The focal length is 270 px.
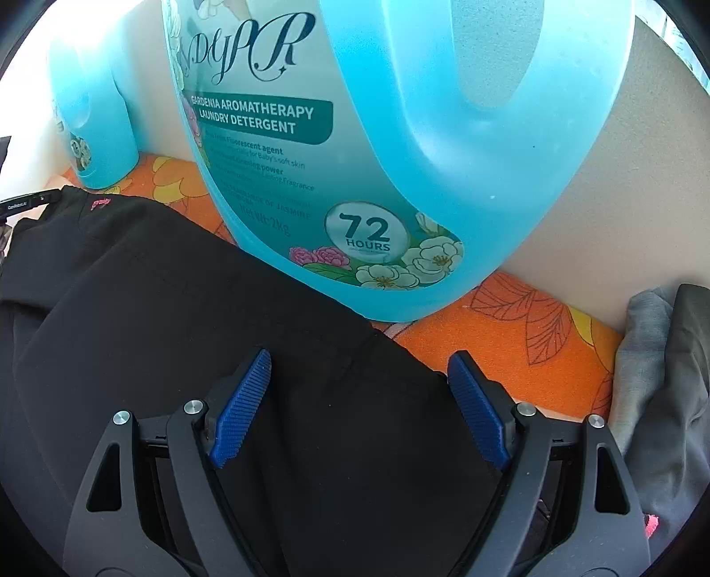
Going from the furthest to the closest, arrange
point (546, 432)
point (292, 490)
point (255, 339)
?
1. point (255, 339)
2. point (292, 490)
3. point (546, 432)

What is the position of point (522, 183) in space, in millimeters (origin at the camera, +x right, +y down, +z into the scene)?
(47, -28, 63)

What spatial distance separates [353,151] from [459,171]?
2.8 centimetres

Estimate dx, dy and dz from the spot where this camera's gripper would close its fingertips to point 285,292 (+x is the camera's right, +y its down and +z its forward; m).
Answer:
(-0.035, -0.031, 0.001)

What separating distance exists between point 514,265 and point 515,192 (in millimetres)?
108

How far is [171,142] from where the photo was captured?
203 millimetres

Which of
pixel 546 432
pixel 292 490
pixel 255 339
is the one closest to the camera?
pixel 546 432

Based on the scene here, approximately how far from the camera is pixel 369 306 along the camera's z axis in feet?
0.411

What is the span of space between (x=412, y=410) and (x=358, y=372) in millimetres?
30

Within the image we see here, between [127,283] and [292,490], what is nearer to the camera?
[292,490]

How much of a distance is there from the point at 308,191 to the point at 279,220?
0.079ft

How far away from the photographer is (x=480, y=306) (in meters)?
0.148

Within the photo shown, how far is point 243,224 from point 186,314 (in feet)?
0.191

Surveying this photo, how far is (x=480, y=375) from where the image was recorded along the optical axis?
0.299ft

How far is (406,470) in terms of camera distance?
0.318 feet

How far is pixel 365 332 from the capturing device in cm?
12.6

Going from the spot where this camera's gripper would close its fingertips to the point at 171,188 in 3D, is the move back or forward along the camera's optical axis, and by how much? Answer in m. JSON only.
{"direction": "forward", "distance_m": 0.065}

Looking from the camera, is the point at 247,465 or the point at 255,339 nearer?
the point at 247,465

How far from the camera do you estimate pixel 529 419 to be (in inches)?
2.52

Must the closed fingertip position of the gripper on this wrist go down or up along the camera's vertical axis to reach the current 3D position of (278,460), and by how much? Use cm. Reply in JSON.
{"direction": "down", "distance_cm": 4.0}

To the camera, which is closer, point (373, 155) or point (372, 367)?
point (373, 155)

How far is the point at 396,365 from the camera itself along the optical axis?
4.74 inches

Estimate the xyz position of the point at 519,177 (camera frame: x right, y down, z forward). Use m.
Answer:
(0.046, -0.029, 0.063)

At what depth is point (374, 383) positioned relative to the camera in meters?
0.116

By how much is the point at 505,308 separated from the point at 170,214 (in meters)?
0.225

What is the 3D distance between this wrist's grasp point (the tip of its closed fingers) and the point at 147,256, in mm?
142

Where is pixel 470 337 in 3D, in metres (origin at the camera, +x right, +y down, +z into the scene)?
(0.062, 0.031, 0.137)
